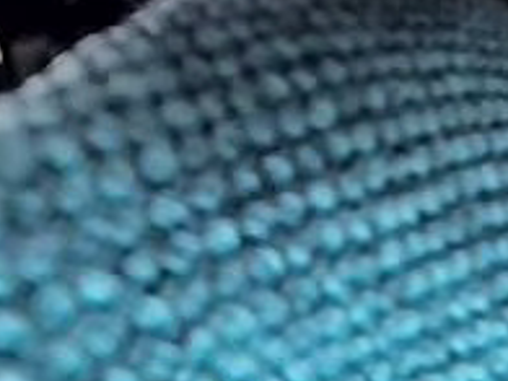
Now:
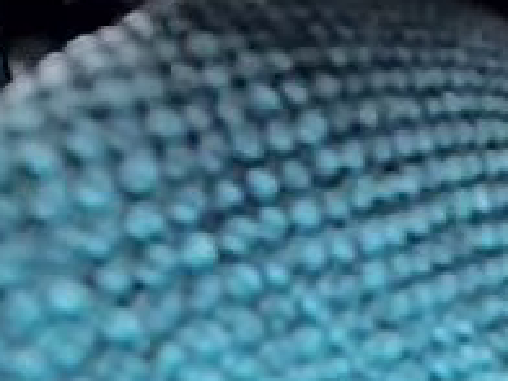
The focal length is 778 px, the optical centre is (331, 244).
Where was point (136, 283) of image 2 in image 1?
moved
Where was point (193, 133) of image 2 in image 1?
moved
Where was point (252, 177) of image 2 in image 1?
moved
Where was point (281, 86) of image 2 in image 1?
moved
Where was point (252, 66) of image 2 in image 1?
moved
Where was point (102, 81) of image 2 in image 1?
moved
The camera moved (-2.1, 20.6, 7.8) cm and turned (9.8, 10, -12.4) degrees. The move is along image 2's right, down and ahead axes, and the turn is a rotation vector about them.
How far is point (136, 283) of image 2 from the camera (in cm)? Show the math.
Match in image 1: it moved, so can't triangulate
Depth by eye: about 4.8 cm
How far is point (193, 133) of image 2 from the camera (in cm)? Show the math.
Match in image 1: it moved, so can't triangulate
Depth by eye: about 5.0 cm
